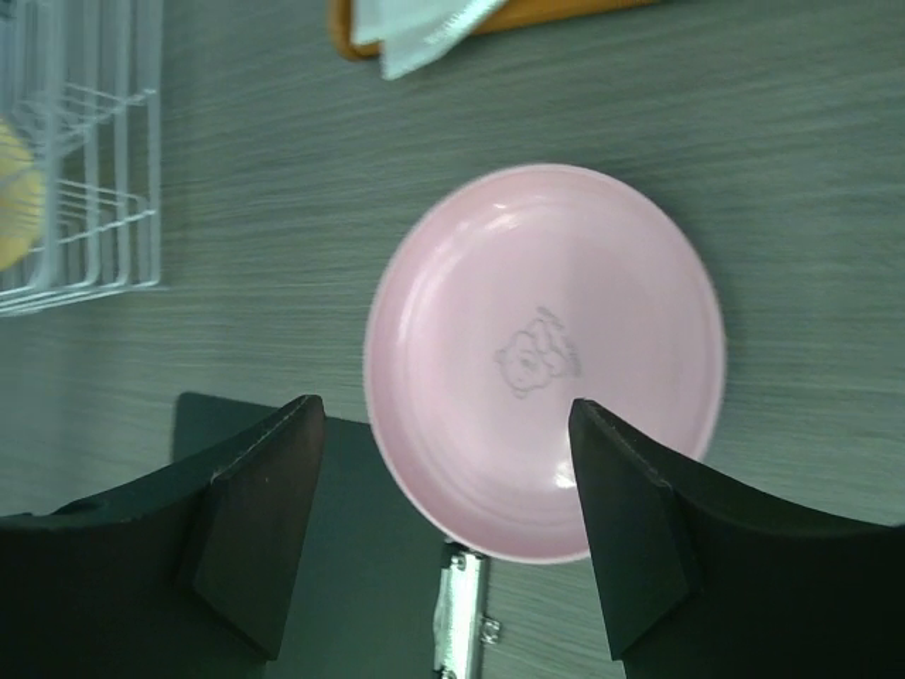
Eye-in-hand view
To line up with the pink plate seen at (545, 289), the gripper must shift right.
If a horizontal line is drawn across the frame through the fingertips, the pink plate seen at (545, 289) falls above it.
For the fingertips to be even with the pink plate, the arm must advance 0.129 m.
